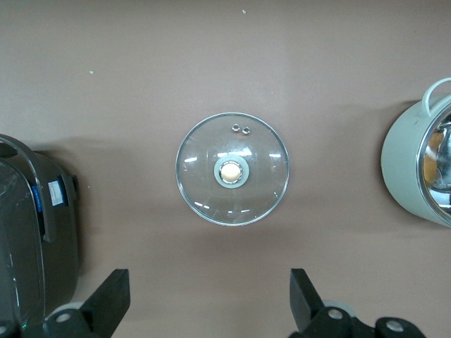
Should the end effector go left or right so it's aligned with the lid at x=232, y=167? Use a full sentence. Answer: The lateral correction needed for the lid at x=232, y=167 is to the right.
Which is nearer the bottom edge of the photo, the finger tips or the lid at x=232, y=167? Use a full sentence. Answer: The finger tips are nearer the bottom of the photo than the lid at x=232, y=167.
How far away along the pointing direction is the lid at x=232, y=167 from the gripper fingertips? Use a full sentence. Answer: The remaining forward travel before the fingers are even with the lid at x=232, y=167 is 14.2 inches.
